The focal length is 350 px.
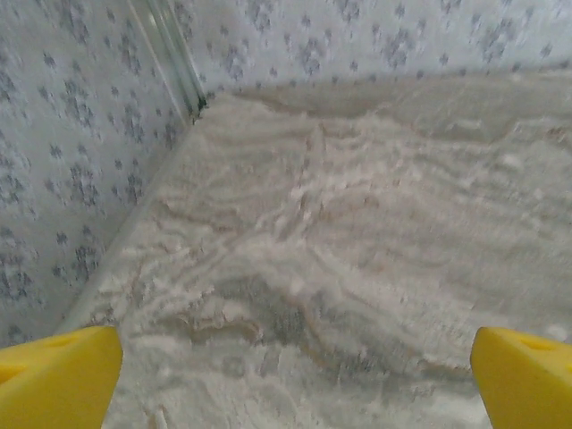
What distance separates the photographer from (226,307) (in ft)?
0.920

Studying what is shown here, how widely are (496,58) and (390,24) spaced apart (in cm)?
14.3

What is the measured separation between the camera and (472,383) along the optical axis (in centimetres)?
21.4

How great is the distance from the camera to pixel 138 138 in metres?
0.464

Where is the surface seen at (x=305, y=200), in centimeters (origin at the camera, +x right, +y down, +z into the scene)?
(1.5, -1.4, 34.5)

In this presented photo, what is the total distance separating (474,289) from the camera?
254mm

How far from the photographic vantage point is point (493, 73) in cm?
44.0

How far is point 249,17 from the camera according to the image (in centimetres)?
46.4

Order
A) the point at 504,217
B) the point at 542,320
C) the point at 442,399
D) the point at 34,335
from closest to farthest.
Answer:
the point at 442,399 → the point at 542,320 → the point at 504,217 → the point at 34,335

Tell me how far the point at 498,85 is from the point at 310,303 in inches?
14.20

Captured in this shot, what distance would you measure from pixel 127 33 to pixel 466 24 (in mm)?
420

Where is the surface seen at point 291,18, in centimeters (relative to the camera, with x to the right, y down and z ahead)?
(0.2, -25.6, 45.4)

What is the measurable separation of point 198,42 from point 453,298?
470mm

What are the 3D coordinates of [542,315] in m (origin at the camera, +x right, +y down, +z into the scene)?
(0.169, 0.068, 0.233)

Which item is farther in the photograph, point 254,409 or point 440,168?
point 440,168

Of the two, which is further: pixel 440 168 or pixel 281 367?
pixel 440 168

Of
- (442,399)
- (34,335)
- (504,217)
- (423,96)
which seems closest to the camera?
(442,399)

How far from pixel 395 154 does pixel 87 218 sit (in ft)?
1.124

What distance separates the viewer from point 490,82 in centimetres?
42.7

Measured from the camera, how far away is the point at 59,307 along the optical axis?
0.354 m

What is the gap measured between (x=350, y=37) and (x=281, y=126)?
0.499ft

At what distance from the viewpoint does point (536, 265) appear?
0.257 meters

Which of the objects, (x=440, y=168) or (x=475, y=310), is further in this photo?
(x=440, y=168)
